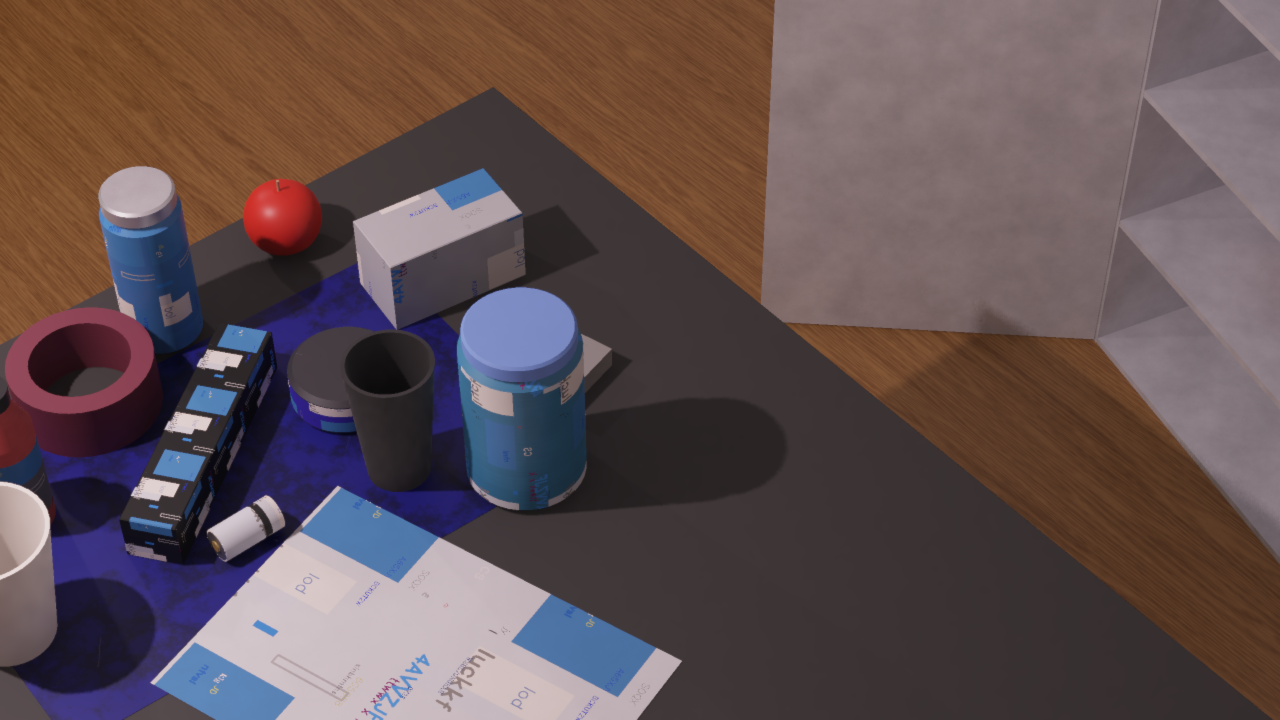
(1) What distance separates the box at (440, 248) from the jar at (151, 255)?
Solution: 0.22 metres
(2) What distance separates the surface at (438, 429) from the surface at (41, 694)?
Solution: 0.35 metres
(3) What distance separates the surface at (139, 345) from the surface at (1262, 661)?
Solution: 1.35 metres
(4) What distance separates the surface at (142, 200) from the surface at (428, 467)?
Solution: 0.29 metres
